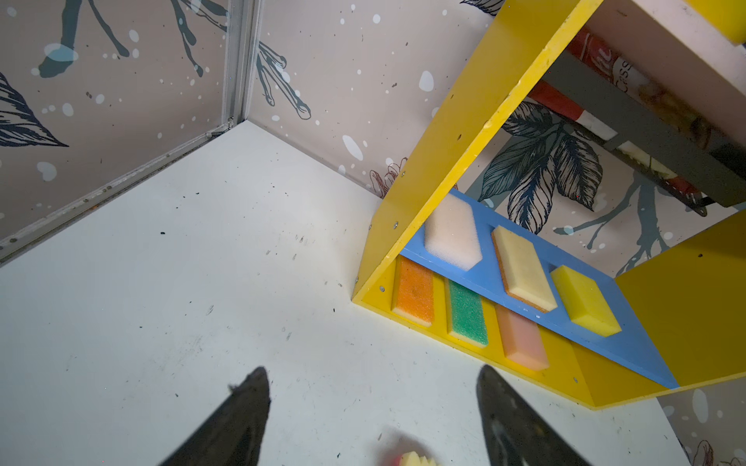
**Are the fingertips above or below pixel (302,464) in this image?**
above

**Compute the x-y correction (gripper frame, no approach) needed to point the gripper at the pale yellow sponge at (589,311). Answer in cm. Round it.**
right 31 centimetres and down 18 centimetres

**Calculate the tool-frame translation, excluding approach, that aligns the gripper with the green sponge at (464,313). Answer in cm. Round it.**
right 17 centimetres and down 25 centimetres

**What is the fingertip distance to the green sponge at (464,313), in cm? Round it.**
41 centimetres

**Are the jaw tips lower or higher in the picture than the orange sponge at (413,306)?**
lower

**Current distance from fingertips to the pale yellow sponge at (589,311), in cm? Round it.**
42 centimetres

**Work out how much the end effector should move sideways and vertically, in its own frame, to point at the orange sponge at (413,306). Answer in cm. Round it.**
right 7 centimetres and down 21 centimetres

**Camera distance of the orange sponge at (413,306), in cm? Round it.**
42 centimetres

